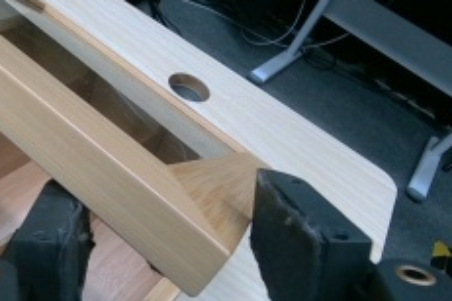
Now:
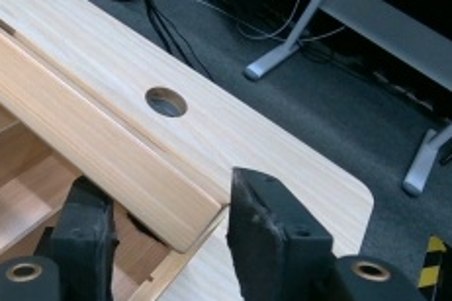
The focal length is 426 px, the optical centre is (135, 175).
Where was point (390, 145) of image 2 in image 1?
[393, 151]
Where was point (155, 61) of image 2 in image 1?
[176, 48]
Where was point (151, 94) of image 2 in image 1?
[173, 80]
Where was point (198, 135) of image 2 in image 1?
[222, 120]
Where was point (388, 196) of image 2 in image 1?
hidden
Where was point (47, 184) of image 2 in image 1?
hidden
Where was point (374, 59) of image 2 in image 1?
[376, 67]
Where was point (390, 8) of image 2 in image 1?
[393, 15]
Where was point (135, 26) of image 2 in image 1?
hidden
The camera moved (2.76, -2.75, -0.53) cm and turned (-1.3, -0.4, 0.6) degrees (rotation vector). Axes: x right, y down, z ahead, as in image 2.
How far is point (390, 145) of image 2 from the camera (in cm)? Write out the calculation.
In image 1: (393, 151)
Lens distortion: small
With the camera's turn undone = (393, 151) rotated by (1.3, 0.4, -0.6) degrees = (397, 138)
Shift in x = 397 − 390 = 7 px, too small to triangulate
Depth by eye ≈ 170.3 cm
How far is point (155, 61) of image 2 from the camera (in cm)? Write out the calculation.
In image 1: (176, 48)
Lens distortion: small
With the camera's turn undone = (176, 48) rotated by (1.3, 0.4, -0.6) degrees = (178, 37)
Shift in y = 37 − 61 = -24 px
Pixels from centre = 37 − 175 = -138 px
Depth = (focal length × move down − pixels from centre × move ahead) ÷ shift = (426 × (-2.75) − (-138) × (-0.53)) ÷ (-24) = (-1171.5 − 73.14) ÷ (-24) = -1244.64 ÷ (-24) = 51.9 cm
